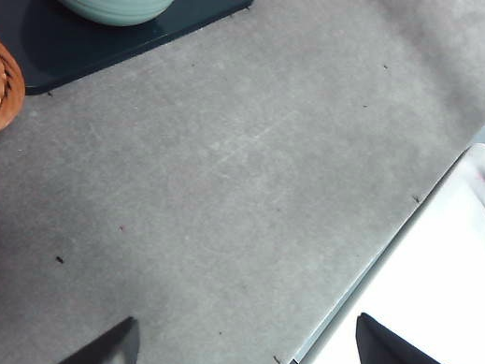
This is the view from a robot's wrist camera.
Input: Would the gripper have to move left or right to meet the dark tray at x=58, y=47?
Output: left
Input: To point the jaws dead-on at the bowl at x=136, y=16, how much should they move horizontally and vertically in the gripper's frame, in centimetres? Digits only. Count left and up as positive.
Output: (8.6, 10.6)
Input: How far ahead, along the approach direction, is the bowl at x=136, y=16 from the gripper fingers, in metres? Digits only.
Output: 0.251
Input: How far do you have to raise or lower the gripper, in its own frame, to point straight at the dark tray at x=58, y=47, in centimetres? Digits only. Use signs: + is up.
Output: 8.4
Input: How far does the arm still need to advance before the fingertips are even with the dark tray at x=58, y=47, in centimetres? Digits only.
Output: 23.2
